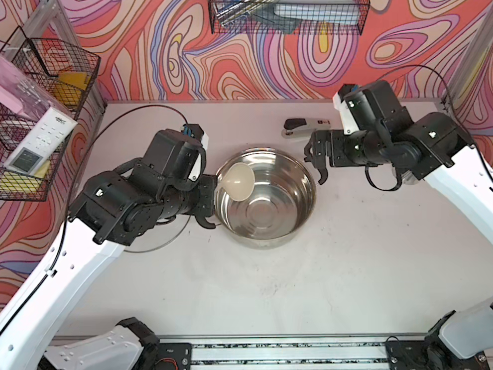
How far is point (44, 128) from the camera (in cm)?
68.8
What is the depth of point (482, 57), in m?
1.092
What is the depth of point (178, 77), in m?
1.186
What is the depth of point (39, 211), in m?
0.916
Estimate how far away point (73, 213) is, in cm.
42.1
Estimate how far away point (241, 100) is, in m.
1.259
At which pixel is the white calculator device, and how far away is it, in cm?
(30, 155), 70.2 cm
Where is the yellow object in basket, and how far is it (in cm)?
(68, 87), 79.0 cm
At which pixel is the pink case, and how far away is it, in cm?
(25, 92), 73.4 cm
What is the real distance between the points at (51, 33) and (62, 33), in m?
0.040
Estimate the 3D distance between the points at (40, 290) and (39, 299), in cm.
0.9
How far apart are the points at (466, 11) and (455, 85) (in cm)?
26.5
